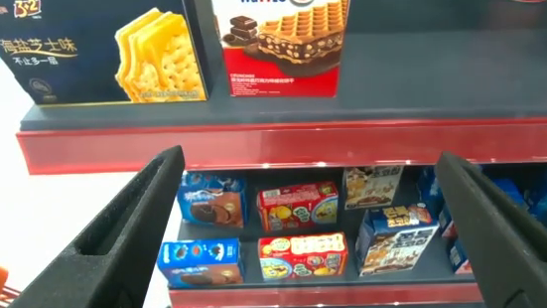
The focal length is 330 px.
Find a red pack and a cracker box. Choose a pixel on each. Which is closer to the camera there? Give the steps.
Red pack: pixel (296, 206), depth: about 55.7 cm
Cracker box: pixel (298, 255), depth: about 49.1 cm
Depths: 49.1 < 55.7
Closer to the camera: cracker box
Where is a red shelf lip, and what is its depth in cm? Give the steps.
Location: (406, 141)
Opposite edges: (309, 122), (310, 166)
Span in pixels = sqrt((310 - 309)^2 + (166 - 122)^2) = 44 px
Actual span: about 3.7 cm
Distance from the camera = focal length * actual span / span in pixels = 330 * 3.7 / 44 = 27.8 cm
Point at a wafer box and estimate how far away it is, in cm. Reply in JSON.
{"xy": [90, 50], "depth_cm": 23.5}
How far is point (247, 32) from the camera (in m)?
0.23
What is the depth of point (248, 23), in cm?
22.3
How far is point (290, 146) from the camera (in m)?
0.26
